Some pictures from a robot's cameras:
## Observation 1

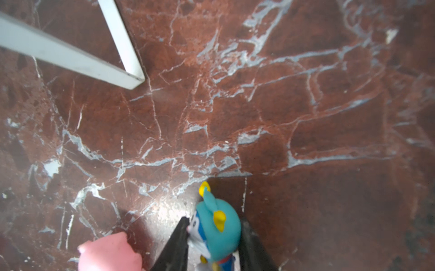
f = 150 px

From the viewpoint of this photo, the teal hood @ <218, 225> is 7.4cm away.
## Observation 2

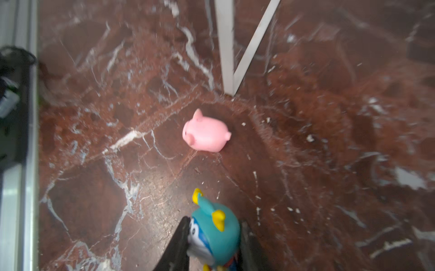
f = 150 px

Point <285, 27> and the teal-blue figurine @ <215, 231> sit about 23.7cm from each other.
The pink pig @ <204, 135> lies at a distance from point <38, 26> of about 40.3cm.
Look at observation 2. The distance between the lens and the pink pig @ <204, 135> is 14.1cm.
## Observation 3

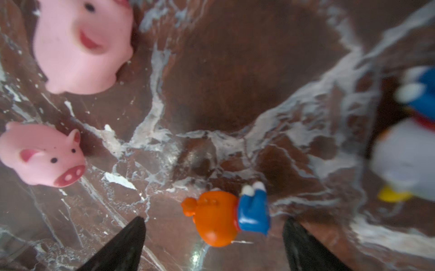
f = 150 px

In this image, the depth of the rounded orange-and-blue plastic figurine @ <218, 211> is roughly 8.2cm.
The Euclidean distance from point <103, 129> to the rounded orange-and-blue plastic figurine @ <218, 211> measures 9.0cm.
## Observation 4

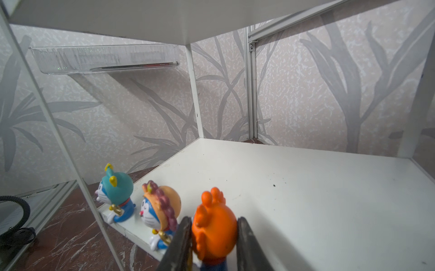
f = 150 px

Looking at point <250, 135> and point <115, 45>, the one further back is point <250, 135>.
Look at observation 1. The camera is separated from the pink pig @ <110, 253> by 10.0cm.
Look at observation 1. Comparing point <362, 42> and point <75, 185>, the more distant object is point <75, 185>.
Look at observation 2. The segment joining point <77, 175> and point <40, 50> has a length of 24.6cm.
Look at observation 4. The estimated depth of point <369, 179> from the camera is 15.3cm.
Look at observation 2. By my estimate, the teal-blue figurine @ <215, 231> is 7.2cm from the camera.
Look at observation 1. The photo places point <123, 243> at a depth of 11.1cm.
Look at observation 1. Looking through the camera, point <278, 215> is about 9.2cm away.
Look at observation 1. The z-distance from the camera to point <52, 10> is 13.3cm.
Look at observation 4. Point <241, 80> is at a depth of 67.4cm.
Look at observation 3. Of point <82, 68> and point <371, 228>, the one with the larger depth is point <371, 228>.
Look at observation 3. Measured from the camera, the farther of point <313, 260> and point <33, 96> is point <33, 96>.
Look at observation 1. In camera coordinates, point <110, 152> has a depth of 12.2cm.
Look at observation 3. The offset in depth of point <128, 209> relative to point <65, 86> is 6.3cm.
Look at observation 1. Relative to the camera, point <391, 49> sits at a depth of 7.6cm.
